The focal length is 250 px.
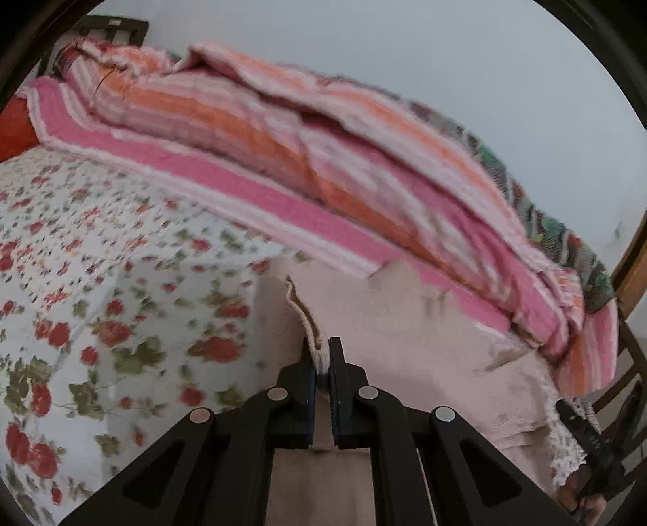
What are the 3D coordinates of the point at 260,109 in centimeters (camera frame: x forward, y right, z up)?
(27.2, -8.1, 23.2)

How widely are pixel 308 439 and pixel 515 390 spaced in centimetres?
35.8

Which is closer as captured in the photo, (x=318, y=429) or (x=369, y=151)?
(x=318, y=429)

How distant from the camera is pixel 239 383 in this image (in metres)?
0.136

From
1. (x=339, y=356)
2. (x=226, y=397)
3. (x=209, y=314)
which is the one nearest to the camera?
(x=339, y=356)

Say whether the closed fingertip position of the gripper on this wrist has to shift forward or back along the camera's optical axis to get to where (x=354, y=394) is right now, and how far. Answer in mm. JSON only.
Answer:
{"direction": "back", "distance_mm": 53}

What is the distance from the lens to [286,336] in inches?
6.77

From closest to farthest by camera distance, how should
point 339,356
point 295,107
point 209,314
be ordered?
point 339,356 → point 209,314 → point 295,107

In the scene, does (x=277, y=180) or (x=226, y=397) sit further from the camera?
(x=277, y=180)

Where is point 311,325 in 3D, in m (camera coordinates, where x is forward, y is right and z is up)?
(0.115, -0.004, -0.021)

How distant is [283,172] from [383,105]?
18.8cm

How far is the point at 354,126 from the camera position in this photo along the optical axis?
0.902 ft

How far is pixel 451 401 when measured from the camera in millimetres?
190

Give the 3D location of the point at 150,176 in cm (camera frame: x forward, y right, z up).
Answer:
(24.2, -21.5, 13.3)

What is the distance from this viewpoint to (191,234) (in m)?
0.213

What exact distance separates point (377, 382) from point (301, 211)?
23.5 cm

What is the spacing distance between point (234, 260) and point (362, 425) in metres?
0.187

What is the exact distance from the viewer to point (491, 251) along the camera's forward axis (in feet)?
1.106

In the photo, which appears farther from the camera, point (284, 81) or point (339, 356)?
point (284, 81)

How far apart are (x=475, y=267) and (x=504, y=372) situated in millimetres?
179

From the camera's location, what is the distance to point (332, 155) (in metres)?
0.297

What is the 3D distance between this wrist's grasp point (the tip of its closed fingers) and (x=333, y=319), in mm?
85

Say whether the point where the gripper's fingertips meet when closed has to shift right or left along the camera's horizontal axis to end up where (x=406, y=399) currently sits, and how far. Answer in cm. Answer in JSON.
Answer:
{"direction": "right", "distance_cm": 6.9}

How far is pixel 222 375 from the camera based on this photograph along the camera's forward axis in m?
0.134

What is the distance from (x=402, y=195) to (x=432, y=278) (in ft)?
0.453

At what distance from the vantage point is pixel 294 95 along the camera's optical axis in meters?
0.263

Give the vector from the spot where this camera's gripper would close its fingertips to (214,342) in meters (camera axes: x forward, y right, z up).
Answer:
(0.018, -0.068, -0.005)
